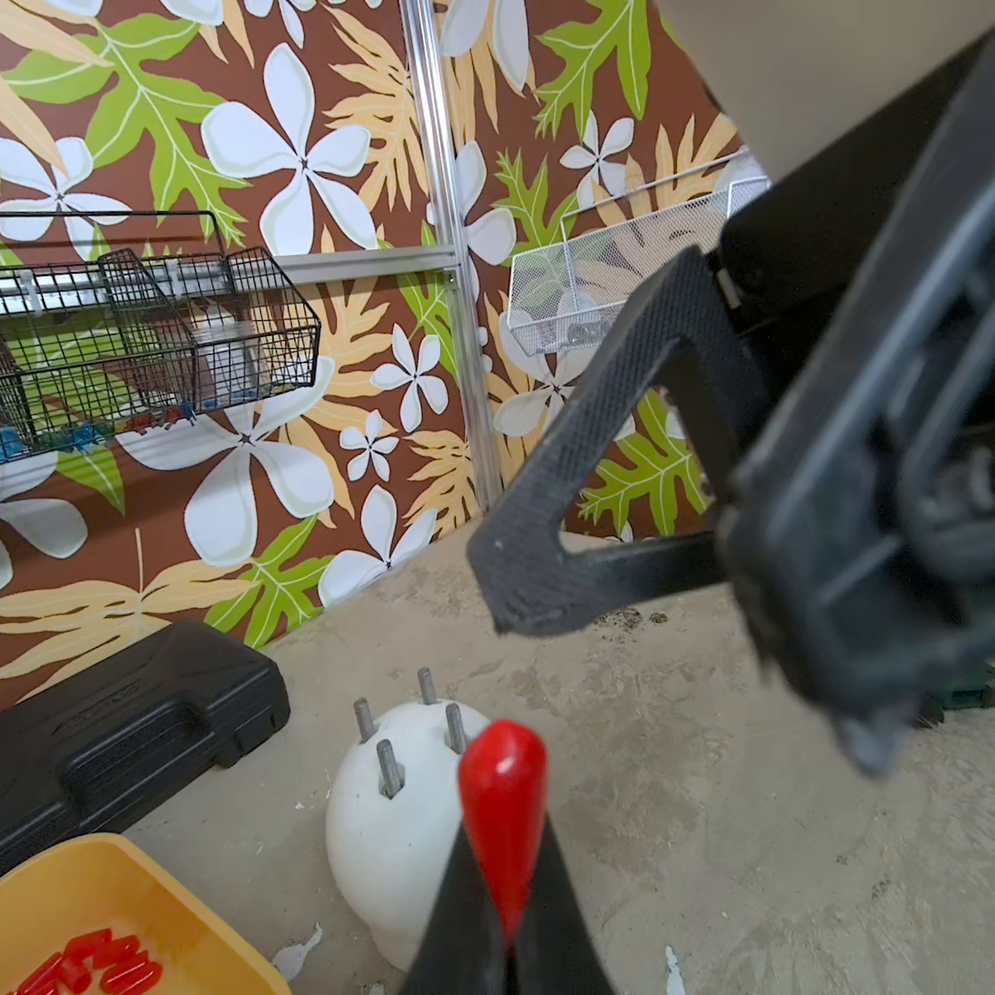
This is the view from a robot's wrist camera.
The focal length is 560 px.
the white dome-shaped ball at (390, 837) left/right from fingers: 0.060 m left
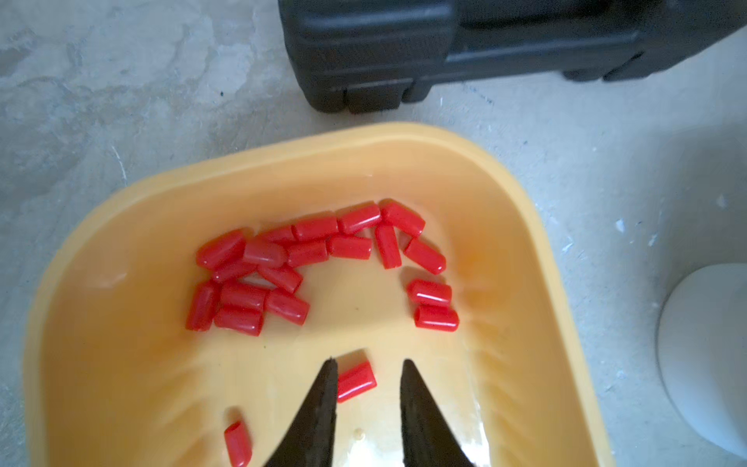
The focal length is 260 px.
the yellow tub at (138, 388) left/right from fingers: 0.091 m left
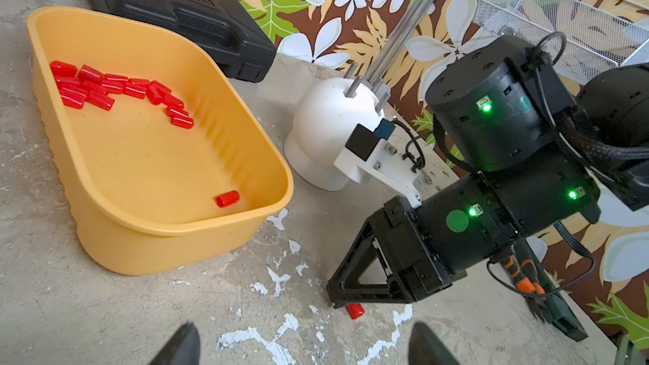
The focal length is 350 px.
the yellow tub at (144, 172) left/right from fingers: 0.143 m left
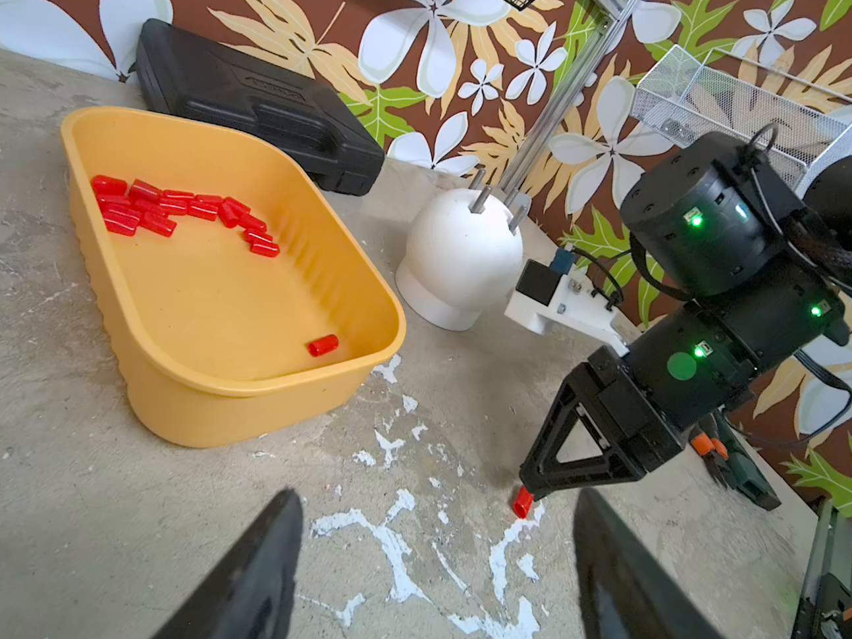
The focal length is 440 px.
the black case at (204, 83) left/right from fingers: 0.225 m left
